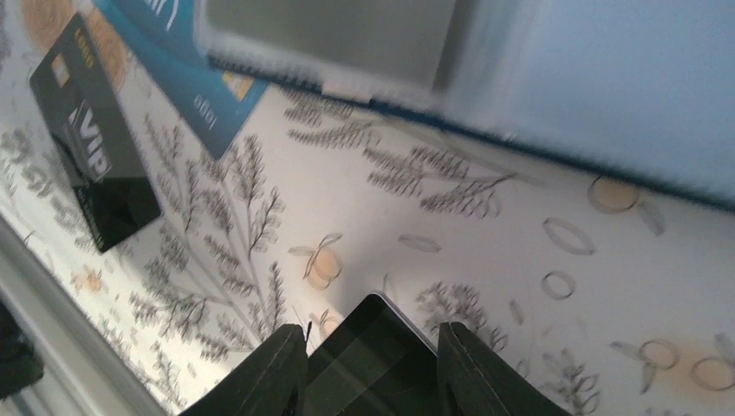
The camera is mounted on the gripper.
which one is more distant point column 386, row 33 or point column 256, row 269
point column 256, row 269
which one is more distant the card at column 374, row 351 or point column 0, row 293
point column 0, row 293
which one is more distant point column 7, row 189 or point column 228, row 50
point column 7, row 189
